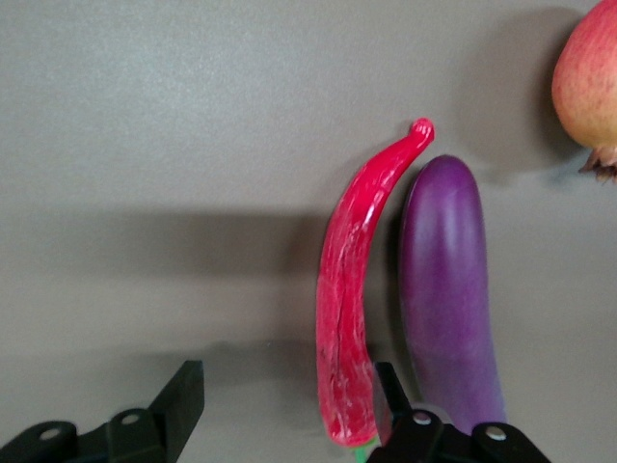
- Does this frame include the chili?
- yes
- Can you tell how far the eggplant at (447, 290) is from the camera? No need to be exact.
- 16 centimetres
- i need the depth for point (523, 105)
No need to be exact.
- 18 centimetres
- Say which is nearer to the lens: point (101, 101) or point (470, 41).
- point (101, 101)
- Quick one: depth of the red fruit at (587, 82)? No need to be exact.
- 15 centimetres
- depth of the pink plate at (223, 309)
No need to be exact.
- no pink plate visible
